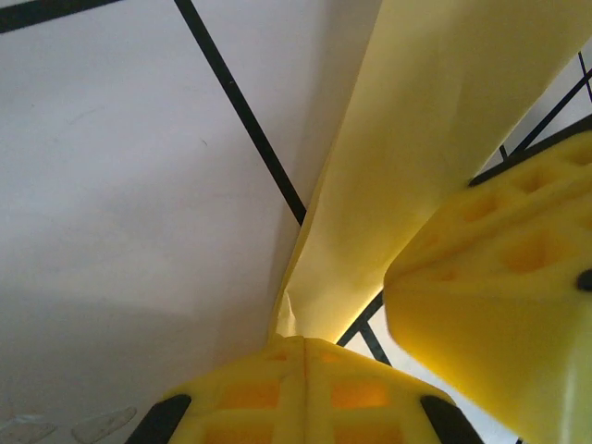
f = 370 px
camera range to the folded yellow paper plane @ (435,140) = 0.115 m.
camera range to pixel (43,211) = 0.068 m.
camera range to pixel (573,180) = 0.070 m.
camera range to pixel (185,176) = 0.082 m.
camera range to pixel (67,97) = 0.070 m.
